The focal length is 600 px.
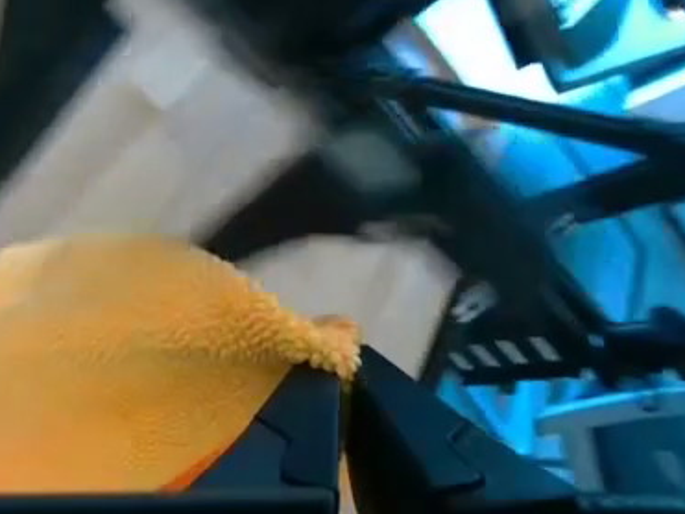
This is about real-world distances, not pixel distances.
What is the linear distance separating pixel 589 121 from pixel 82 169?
428mm

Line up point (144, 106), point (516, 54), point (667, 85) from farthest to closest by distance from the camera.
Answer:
point (667, 85) → point (516, 54) → point (144, 106)

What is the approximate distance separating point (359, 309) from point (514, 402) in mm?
1494

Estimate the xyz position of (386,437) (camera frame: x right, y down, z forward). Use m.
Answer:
(0.005, 0.023, 0.075)

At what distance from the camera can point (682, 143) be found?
534mm

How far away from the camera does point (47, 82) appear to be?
0.452 feet

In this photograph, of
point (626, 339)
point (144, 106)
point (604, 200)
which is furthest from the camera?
point (626, 339)

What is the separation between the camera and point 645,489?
125.9 centimetres

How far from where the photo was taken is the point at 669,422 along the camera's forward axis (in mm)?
1223

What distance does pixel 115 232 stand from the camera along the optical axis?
411 millimetres

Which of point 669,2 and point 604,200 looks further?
point 669,2

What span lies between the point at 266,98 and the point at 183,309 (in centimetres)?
45.1

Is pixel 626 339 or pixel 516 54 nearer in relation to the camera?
pixel 626 339

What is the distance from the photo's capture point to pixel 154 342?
121 millimetres

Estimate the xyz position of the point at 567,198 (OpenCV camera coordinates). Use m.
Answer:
(0.224, -0.058, 0.625)

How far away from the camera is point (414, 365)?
581 millimetres

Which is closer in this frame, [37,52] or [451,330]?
[37,52]

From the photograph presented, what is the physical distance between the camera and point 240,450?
66 millimetres

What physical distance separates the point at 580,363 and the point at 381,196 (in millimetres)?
713

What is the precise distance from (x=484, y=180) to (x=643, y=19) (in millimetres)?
1046

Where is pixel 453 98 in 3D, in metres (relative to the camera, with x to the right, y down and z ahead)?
(0.104, -0.150, 0.588)

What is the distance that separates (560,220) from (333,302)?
259mm

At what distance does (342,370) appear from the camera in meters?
0.09
